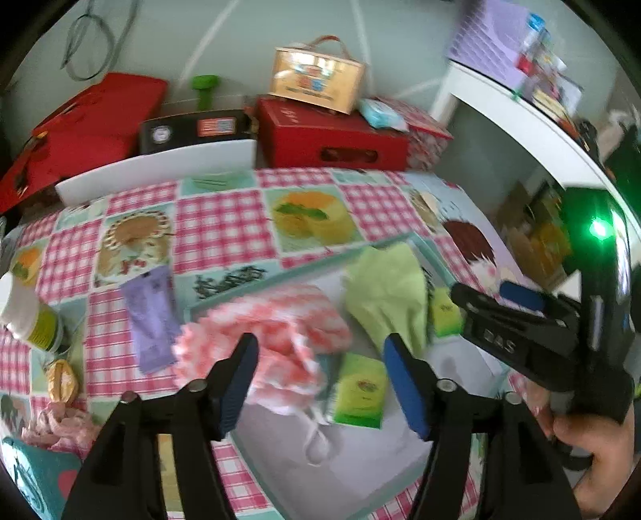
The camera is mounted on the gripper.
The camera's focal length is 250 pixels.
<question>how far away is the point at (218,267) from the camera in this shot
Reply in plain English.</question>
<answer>25.6 centimetres, roughly.</answer>
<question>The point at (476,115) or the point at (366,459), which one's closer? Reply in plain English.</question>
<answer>The point at (366,459), I think.</answer>
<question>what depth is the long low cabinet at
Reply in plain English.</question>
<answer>I don't see a long low cabinet.</answer>
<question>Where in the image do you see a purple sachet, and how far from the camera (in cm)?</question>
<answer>(150,320), 19.2 centimetres</answer>
